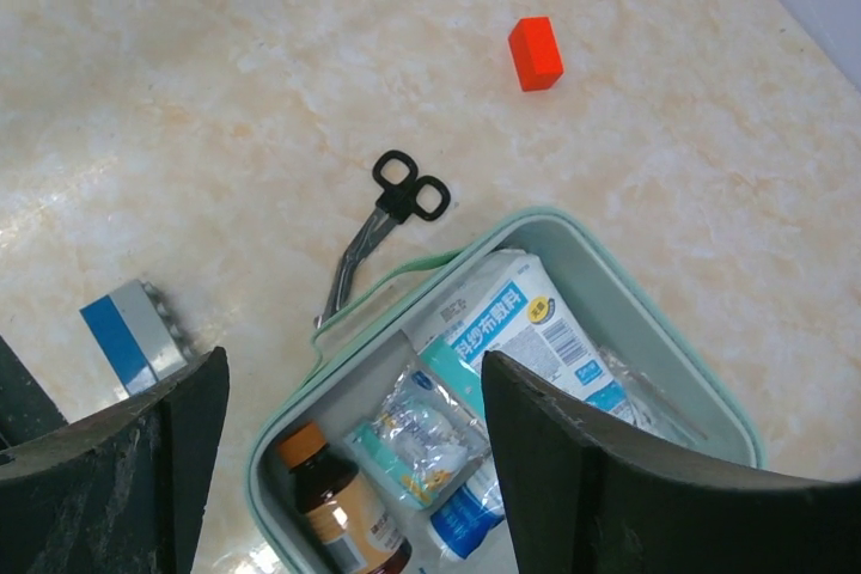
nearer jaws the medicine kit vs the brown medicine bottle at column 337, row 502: the brown medicine bottle
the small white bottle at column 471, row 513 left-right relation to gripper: right
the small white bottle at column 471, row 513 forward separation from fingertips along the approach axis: 17 mm
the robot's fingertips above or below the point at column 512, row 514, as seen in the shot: above
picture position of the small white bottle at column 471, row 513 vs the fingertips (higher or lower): lower
